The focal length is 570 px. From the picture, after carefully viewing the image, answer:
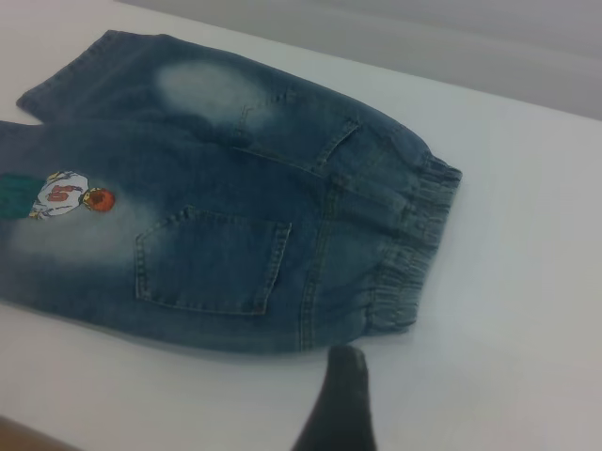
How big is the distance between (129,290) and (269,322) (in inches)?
4.95

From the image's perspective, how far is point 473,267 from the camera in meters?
0.553

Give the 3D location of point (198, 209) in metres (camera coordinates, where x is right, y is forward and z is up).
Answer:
(-0.092, 0.542, 0.020)

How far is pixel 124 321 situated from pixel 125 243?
0.238ft

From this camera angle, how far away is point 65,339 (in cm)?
48.8

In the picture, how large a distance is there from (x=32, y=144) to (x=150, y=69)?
0.165 metres

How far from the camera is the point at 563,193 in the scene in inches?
24.45

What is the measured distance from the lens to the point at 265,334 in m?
0.487

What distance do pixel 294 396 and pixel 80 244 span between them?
0.776 ft

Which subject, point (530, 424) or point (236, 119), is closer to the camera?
point (530, 424)

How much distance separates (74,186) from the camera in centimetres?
56.4

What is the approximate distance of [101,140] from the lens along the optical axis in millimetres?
603

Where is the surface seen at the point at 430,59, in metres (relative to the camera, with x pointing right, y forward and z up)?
(0.186, 0.797, 0.238)

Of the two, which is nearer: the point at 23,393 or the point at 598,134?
the point at 23,393

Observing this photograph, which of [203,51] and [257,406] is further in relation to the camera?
[203,51]

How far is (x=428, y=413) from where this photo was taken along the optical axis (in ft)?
1.508

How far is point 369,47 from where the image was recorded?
2.675ft

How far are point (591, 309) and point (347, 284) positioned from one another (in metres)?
0.224

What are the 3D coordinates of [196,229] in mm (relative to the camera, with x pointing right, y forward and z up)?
(-92, 528, 1)

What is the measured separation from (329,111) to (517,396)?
357 millimetres

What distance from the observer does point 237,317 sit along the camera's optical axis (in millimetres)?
491
